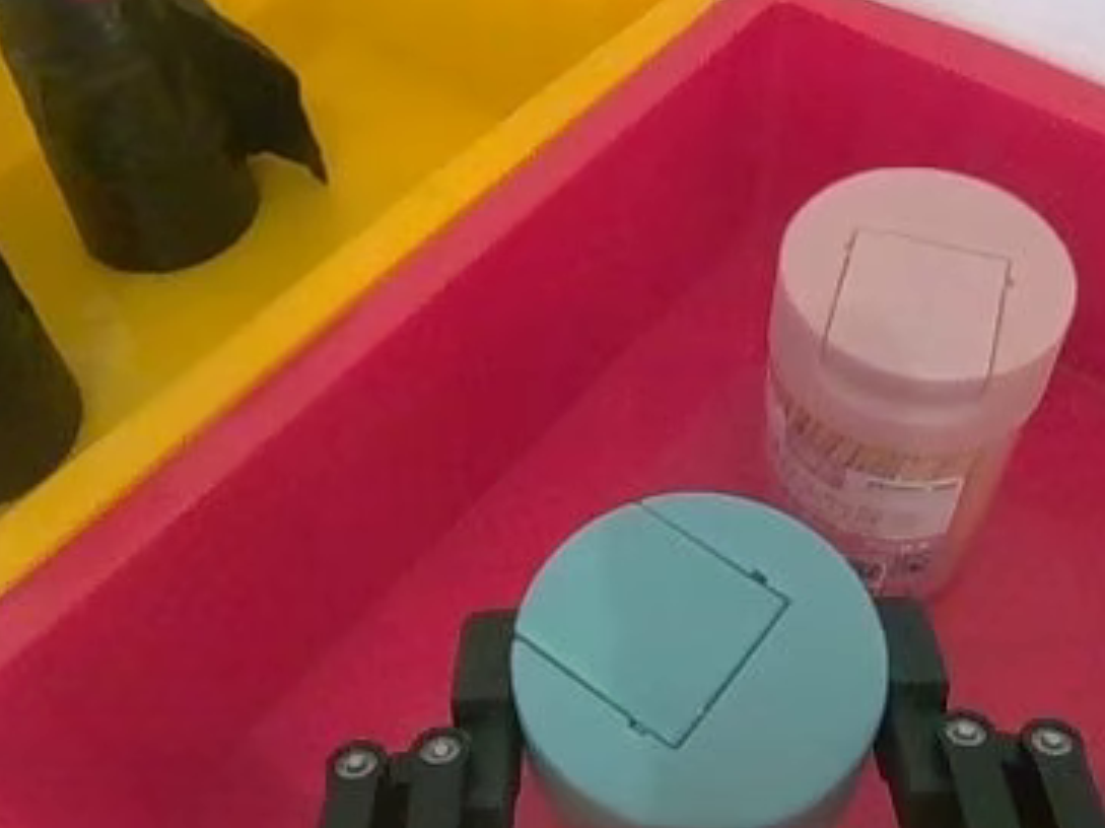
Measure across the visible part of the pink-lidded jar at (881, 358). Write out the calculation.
True span ≈ 4.7 cm
Edge pixels: (772, 305), (1023, 428)
Apparent span = √((1023 - 772)² + (428 - 305)²) = 280 px
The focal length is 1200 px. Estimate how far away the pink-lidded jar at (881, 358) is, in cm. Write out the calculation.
Depth = focal length · true span / apparent span = 1200 · 4.7 / 280 = 20.1 cm
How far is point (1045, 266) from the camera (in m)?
0.20
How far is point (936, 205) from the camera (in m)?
0.21
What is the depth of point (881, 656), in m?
0.15
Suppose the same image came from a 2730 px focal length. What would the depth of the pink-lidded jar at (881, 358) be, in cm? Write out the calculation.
Depth = focal length · true span / apparent span = 2730 · 4.7 / 280 = 45.8 cm
